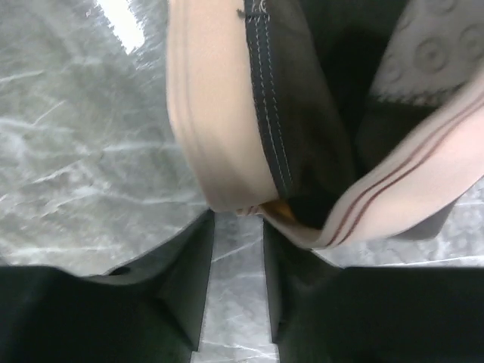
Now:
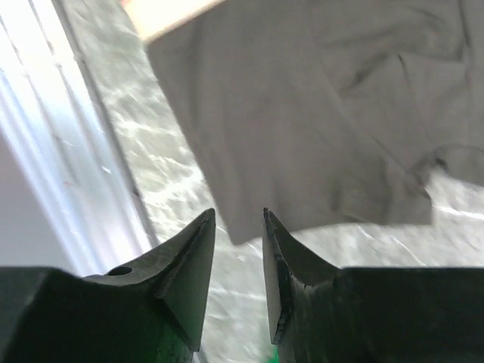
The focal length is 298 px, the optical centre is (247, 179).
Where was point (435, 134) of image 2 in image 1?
out of view
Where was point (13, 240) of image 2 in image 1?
out of view
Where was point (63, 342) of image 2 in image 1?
on the gripper
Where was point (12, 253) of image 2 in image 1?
out of view
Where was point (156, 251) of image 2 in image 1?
on the gripper
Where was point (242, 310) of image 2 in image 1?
out of view
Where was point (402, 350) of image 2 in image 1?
on the gripper
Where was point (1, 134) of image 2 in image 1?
out of view
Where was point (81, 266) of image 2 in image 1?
out of view
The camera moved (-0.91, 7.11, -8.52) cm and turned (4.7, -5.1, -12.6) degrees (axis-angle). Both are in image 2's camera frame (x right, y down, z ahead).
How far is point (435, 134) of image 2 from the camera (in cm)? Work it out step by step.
In image 1: out of view, so can't triangulate
Depth by eye ≈ 22.5 cm
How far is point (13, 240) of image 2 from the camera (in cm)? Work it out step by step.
In image 1: out of view, so can't triangulate
Depth by eye ≈ 29.7 cm
